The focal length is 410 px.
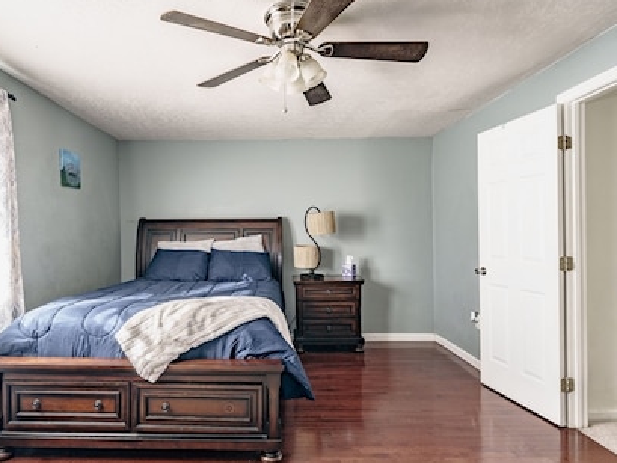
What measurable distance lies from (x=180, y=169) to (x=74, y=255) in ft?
5.51

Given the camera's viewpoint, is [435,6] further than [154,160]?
No

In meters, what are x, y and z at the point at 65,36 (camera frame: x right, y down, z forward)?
(-1.37, -1.09, 2.18)

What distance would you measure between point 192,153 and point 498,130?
319cm

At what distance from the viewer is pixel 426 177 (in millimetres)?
5002

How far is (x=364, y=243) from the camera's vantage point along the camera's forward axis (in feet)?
16.1

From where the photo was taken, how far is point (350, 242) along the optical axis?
16.0 ft

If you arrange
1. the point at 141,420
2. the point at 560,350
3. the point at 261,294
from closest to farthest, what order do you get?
1. the point at 141,420
2. the point at 560,350
3. the point at 261,294

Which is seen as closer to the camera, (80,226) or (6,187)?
(6,187)

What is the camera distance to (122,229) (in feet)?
15.3

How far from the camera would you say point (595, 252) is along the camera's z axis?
2.93 metres

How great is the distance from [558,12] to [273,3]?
4.79 feet

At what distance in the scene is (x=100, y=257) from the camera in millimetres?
4084

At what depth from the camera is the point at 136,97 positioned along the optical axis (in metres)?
3.20

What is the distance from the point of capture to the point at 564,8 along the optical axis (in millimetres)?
2208

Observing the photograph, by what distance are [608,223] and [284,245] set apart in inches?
116

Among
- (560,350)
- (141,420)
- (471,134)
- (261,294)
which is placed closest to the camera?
(141,420)

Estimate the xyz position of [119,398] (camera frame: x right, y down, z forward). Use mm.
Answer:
(-1037, 916, 2122)

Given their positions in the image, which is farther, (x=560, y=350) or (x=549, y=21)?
(x=560, y=350)

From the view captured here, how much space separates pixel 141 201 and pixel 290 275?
6.55 ft

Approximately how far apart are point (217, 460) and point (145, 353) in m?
0.72

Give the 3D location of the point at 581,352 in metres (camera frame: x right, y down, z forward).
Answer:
(1.70, 0.77, 2.77)

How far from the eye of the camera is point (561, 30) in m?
2.46
